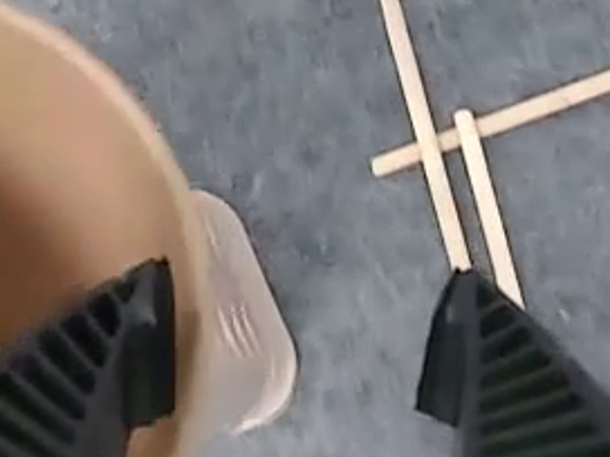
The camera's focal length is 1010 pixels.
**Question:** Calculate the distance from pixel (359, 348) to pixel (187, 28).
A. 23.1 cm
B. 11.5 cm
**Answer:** B

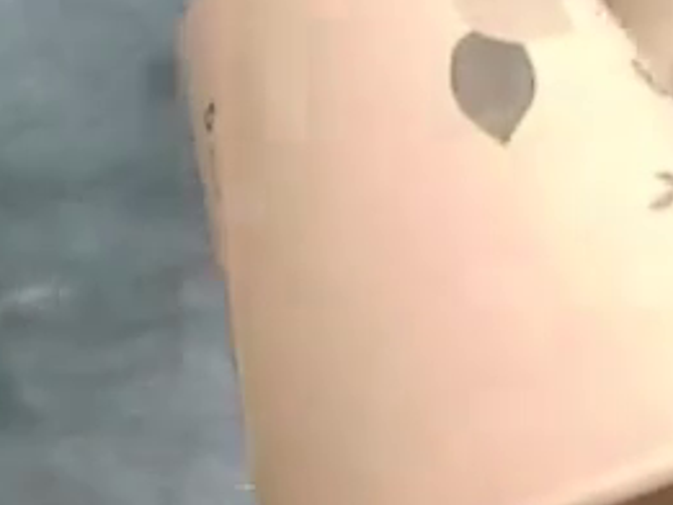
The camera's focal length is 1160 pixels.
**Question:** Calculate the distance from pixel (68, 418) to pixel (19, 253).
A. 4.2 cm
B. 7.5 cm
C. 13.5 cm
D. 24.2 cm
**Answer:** A

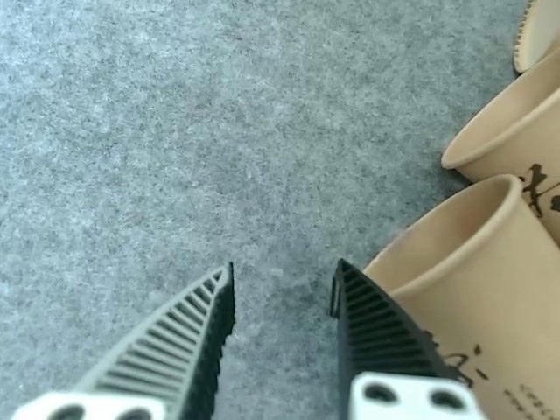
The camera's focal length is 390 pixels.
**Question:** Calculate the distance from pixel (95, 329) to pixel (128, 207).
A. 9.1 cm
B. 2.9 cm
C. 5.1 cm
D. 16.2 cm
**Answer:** C

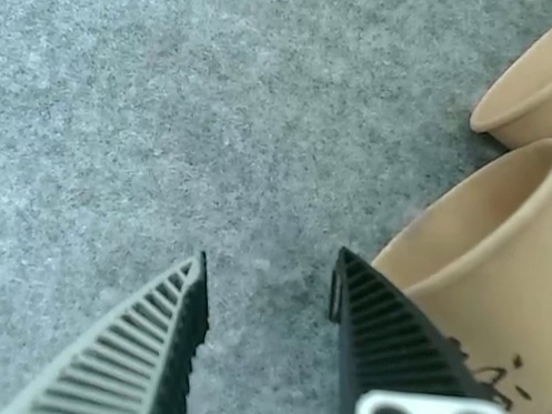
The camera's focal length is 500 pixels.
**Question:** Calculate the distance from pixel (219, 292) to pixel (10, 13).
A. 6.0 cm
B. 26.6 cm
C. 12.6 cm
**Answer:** C

